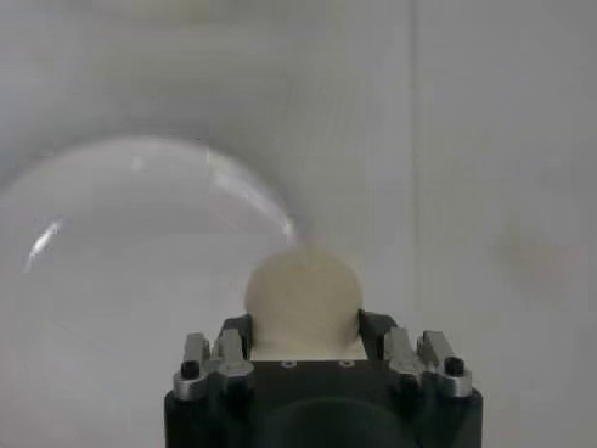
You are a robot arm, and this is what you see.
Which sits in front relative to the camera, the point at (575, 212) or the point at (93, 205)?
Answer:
the point at (93, 205)
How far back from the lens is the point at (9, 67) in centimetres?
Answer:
33.1 cm
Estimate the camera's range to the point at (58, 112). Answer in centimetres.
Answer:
34.7 cm
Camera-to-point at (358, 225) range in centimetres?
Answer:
47.9 cm
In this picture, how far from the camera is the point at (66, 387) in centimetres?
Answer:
34.4 cm
